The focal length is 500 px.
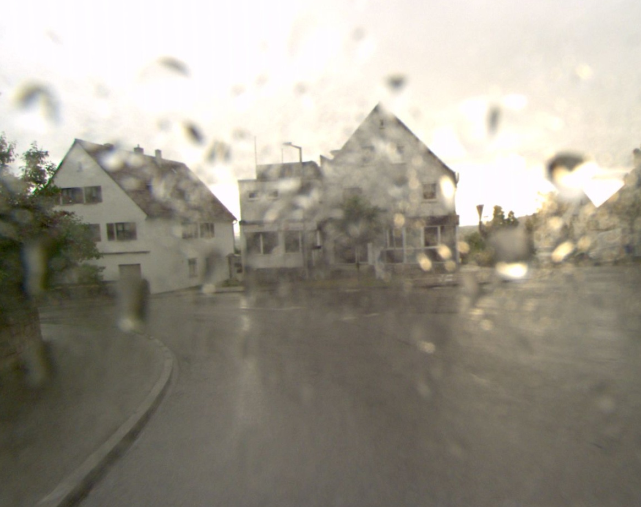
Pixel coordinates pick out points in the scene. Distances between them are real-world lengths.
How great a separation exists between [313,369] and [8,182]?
10895mm

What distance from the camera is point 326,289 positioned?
26.4 meters

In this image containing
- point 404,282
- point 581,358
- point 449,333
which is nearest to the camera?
point 581,358

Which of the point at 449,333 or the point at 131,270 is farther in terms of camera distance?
the point at 131,270

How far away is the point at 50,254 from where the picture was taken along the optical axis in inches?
482

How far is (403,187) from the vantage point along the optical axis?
1340 inches

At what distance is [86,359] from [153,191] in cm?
3198

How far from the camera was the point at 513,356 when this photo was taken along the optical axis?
25.2 ft

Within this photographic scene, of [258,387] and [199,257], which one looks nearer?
[258,387]

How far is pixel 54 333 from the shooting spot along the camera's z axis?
1935 centimetres

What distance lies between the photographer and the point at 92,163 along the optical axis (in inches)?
1555

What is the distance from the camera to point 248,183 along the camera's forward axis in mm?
35393

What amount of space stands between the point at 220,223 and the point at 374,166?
1947cm

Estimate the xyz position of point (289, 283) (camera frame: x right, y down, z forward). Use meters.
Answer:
(-1.65, 1.87, 30.84)

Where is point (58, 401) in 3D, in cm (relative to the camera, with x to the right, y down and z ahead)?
(-365, 213, 760)

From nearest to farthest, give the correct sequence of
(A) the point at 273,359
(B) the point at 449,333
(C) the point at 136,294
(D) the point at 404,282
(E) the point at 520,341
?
(E) the point at 520,341 → (A) the point at 273,359 → (B) the point at 449,333 → (D) the point at 404,282 → (C) the point at 136,294

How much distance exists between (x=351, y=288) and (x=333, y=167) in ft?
41.4

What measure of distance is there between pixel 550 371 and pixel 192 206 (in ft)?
136

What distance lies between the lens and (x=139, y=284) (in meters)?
37.6

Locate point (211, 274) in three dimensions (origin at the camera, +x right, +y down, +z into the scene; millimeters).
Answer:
(-9332, 1942, 46633)

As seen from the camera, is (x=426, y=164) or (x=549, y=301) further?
(x=426, y=164)

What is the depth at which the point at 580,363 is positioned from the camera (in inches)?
268

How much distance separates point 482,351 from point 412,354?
4.04 ft
